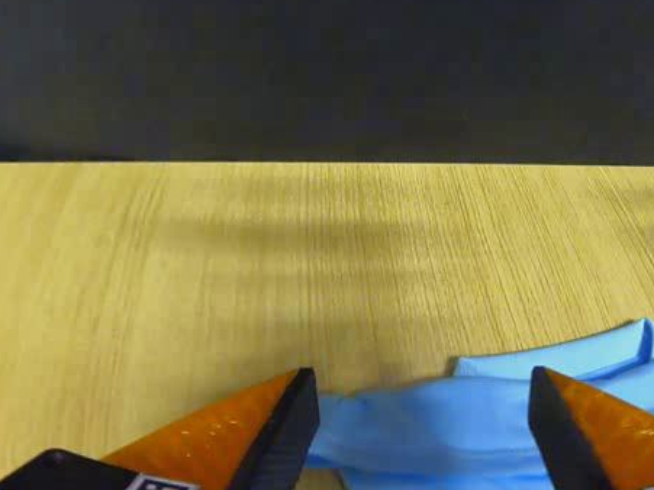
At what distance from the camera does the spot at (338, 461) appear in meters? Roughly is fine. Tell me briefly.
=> The camera is 0.23 m from the spot at (338, 461).
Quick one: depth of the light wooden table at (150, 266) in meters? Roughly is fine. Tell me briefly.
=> Close to 0.32 m.
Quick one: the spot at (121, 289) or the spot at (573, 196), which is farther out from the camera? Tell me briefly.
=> The spot at (573, 196) is farther.
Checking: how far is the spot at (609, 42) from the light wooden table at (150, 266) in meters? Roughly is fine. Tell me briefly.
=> Somewhere around 0.36 m.
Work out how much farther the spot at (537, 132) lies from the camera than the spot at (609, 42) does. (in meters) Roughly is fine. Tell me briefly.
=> By about 0.10 m.
